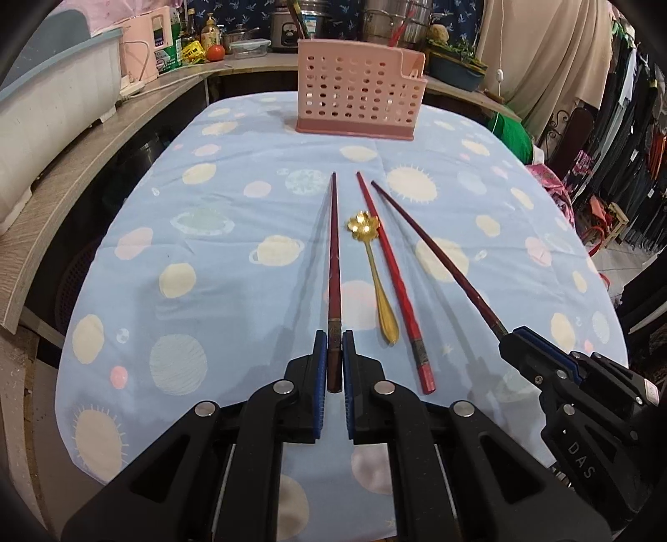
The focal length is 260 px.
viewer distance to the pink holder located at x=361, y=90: 11 in
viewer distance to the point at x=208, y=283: 7 in
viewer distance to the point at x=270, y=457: 2 in
